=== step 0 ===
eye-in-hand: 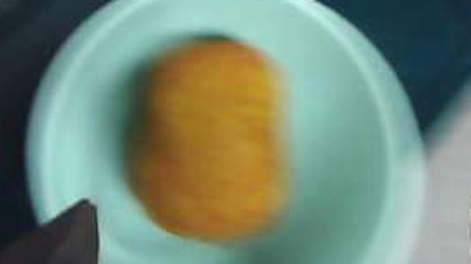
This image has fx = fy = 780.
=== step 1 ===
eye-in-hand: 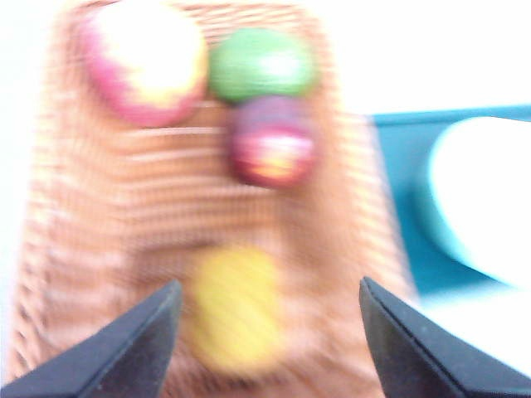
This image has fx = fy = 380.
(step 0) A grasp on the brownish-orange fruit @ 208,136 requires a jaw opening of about 0.056 m.
